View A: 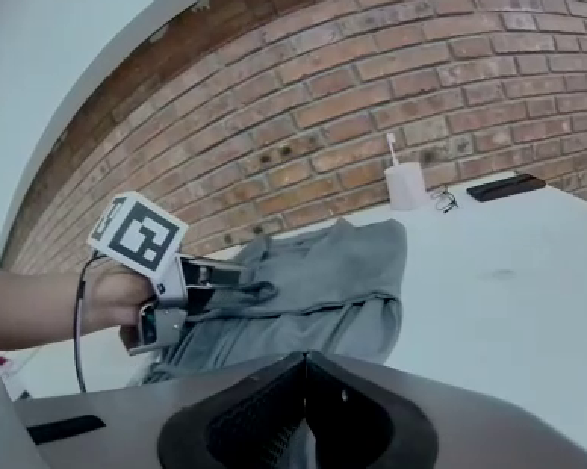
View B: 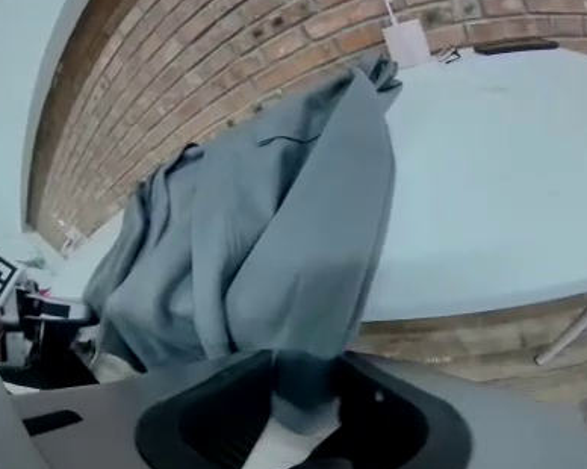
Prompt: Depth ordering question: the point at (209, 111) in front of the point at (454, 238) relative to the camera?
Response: nope

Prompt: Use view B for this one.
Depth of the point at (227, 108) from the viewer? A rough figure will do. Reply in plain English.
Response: Maybe 64 cm.

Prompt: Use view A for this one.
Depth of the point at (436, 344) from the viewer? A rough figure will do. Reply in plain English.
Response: That's 19 cm.

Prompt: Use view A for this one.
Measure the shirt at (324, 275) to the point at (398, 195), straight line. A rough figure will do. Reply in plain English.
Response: The distance is about 27 cm.

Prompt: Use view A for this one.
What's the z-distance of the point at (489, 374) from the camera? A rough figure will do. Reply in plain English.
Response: Its depth is about 13 cm.

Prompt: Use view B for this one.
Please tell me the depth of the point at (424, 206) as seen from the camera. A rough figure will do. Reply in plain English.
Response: Roughly 12 cm from the viewpoint.

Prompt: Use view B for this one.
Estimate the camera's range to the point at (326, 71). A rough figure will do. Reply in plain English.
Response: 51 cm or so.

